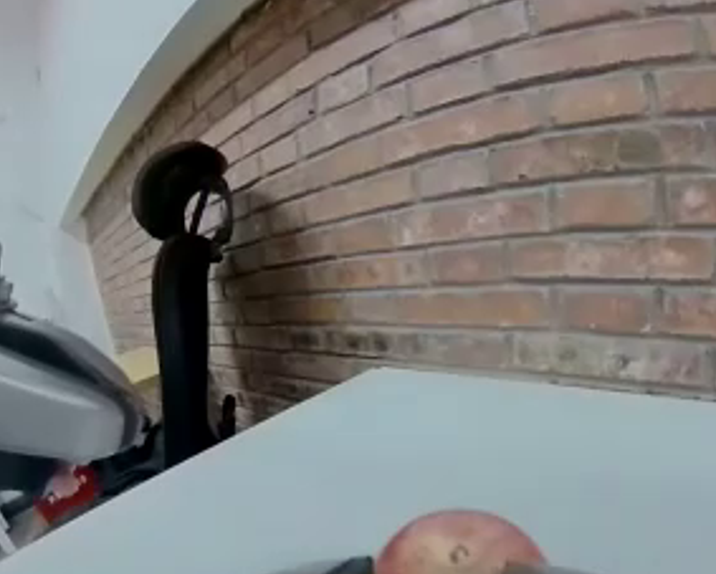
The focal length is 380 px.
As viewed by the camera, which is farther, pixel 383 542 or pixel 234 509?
pixel 234 509

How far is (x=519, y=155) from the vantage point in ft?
1.36

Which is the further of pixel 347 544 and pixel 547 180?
pixel 547 180

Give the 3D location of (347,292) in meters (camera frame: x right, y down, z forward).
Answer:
(-0.017, 0.008, 0.641)

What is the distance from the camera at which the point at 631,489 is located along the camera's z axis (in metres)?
0.20

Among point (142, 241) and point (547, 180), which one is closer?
point (547, 180)

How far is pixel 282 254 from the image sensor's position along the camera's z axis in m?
0.75

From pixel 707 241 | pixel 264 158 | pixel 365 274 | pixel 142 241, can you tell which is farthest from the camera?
pixel 142 241

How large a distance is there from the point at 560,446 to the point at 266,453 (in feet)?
0.98

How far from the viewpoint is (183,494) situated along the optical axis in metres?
0.33

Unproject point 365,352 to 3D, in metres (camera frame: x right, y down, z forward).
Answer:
(0.011, 0.108, 0.636)

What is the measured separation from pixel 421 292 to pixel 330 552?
37.5cm

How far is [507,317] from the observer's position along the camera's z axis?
44.9cm

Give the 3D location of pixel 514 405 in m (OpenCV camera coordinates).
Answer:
(0.173, 0.130, 0.386)

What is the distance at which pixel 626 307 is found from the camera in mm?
345

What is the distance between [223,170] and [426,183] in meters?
0.40

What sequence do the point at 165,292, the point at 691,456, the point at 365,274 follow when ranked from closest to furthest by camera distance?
the point at 691,456 → the point at 165,292 → the point at 365,274

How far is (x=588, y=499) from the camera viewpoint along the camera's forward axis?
0.21 meters

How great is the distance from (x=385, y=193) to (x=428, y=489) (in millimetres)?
410

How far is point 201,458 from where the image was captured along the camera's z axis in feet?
1.29

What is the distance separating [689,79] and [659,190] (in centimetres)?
11.8

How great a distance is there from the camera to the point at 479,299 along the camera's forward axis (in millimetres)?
474

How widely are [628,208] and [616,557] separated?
13.11 inches
